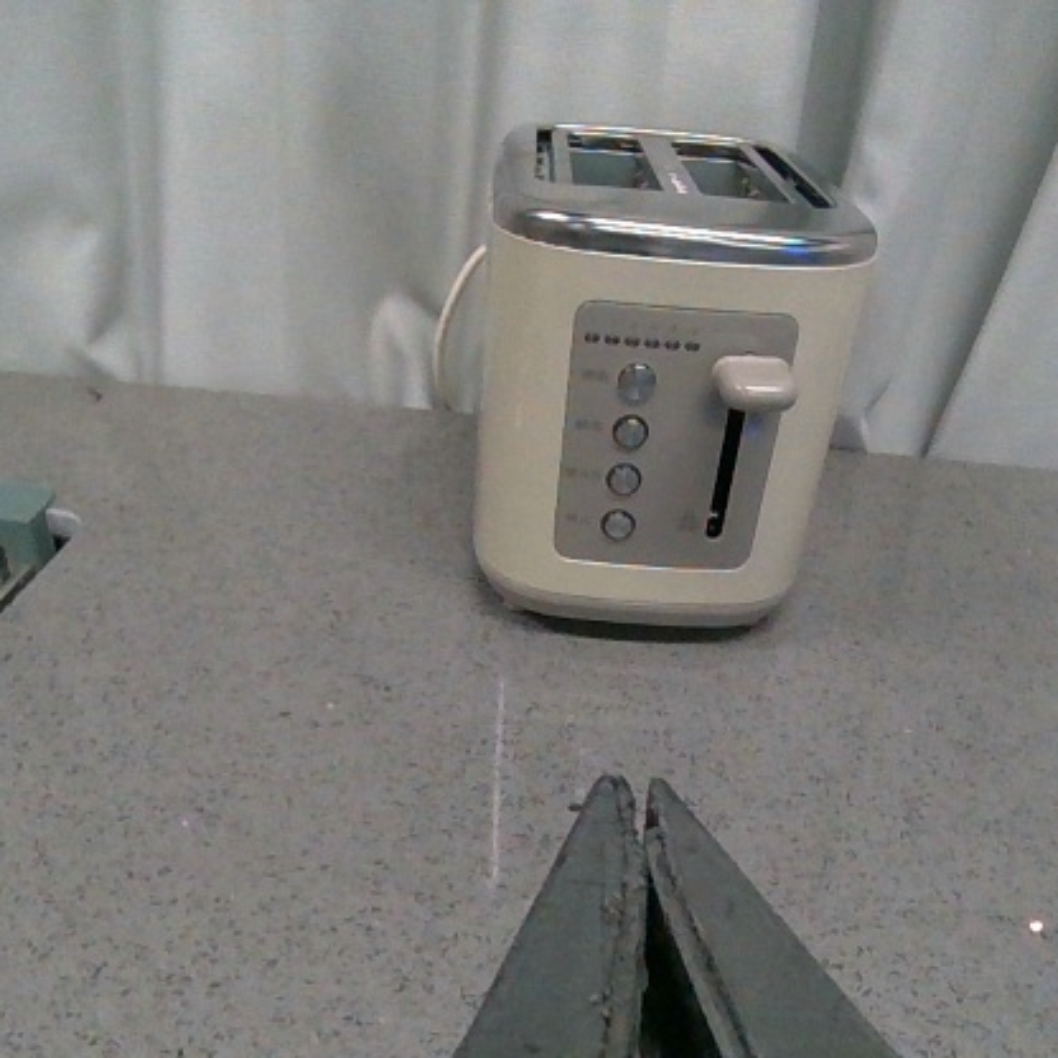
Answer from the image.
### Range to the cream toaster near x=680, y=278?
approximately 38 centimetres

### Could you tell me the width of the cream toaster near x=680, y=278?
approximately 14 centimetres

